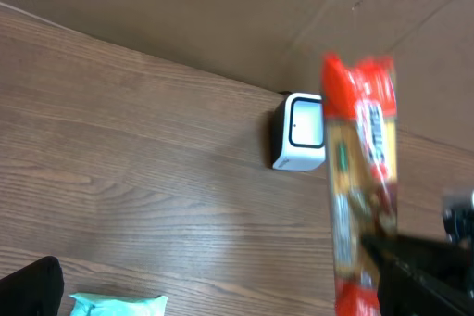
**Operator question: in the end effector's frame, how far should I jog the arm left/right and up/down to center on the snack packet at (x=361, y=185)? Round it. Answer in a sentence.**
To line the gripper up with the snack packet at (x=361, y=185) in its own frame, it should move 5 in to the right and 3 in down.

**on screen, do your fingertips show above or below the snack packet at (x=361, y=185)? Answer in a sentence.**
In the image, the fingertips are below the snack packet at (x=361, y=185).

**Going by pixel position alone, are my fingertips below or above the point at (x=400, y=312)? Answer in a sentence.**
In the image, the fingertips are above the point at (x=400, y=312).

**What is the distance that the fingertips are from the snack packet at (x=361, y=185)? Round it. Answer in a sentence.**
Measured at the fingertips, my distance to the snack packet at (x=361, y=185) is 9 in.

